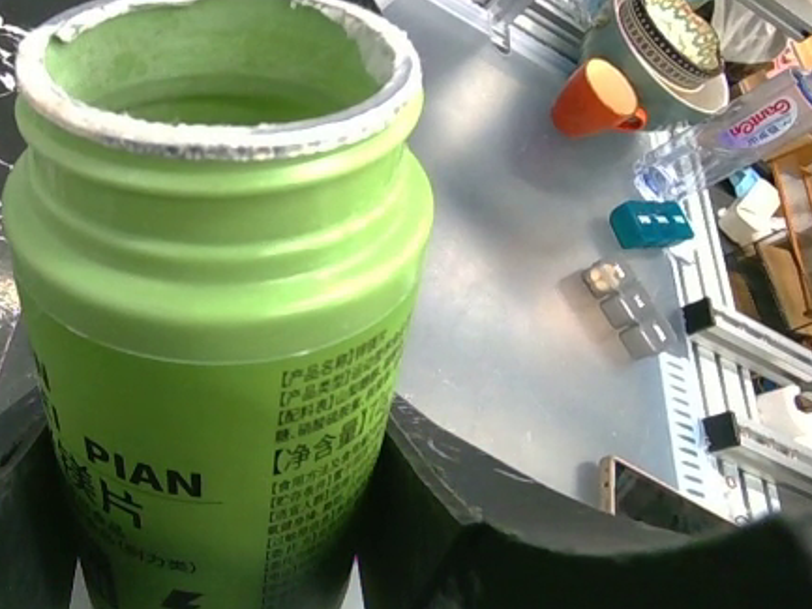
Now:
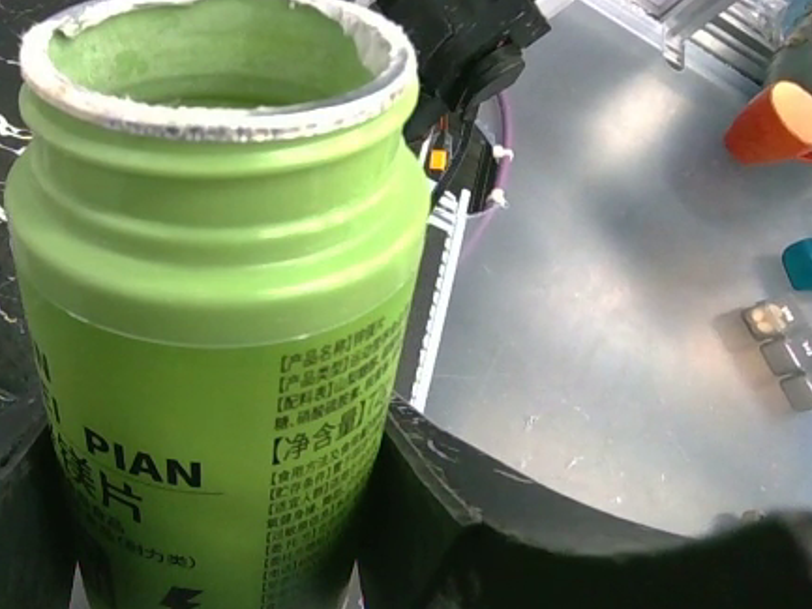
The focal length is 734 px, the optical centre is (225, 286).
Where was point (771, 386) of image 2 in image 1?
[612, 339]
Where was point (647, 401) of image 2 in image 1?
[508, 367]
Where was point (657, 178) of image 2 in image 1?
[497, 155]
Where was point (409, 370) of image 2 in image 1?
hidden
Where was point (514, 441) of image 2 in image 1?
hidden
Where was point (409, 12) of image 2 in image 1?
hidden
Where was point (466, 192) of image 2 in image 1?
hidden
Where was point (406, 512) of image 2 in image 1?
on the gripper
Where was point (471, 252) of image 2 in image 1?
hidden
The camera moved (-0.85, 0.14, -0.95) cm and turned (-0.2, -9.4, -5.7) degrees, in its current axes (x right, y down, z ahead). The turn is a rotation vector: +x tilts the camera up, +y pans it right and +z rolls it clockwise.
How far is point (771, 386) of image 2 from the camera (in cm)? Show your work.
Same point in image 1: (612, 339)
Lens distortion: too large to triangulate
Estimated depth ≈ 54.8 cm
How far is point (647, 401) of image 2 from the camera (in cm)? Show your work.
Same point in image 1: (508, 367)
Lens distortion: small
Without the rotation = (508, 367) rotated by (0.2, 9.4, 5.7) degrees = (646, 407)
Shift in y = 407 − 401 = 6 px, too small to triangulate
Estimated depth ≈ 49.9 cm
